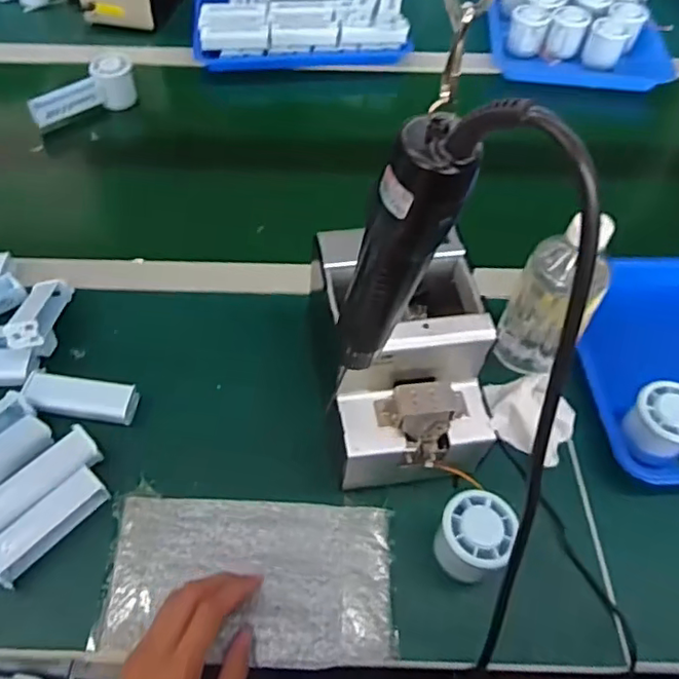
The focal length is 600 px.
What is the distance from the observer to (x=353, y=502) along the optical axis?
54.6cm

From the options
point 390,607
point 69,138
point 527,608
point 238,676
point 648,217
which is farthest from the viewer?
point 648,217

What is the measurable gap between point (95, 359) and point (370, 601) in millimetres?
362

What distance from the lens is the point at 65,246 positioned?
2124 millimetres

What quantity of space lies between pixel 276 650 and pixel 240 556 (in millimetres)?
75

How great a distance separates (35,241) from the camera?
204.2cm

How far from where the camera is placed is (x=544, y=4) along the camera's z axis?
948 millimetres

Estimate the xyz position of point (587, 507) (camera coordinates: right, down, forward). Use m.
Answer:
(0.215, 0.146, 0.555)

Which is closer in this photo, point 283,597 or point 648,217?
point 283,597

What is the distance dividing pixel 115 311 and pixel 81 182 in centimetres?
163.1

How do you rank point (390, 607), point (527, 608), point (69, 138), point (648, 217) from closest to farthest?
1. point (390, 607)
2. point (527, 608)
3. point (69, 138)
4. point (648, 217)

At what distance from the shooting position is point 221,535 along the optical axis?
519 mm

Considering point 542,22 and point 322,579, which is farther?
point 542,22

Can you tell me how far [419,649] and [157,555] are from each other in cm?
22.0

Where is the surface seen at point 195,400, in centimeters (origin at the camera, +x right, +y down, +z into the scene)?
(-14.3, 6.0, 59.5)

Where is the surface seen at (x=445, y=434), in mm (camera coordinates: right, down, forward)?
(84, 75, 497)

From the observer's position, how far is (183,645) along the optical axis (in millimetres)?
424

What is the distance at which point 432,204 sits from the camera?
269 mm

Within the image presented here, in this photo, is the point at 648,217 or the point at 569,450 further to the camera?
the point at 648,217

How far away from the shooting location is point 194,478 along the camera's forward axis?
544 millimetres

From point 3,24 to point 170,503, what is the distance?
3.249ft

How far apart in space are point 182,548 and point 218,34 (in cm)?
73.4

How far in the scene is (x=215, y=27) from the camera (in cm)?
87.7
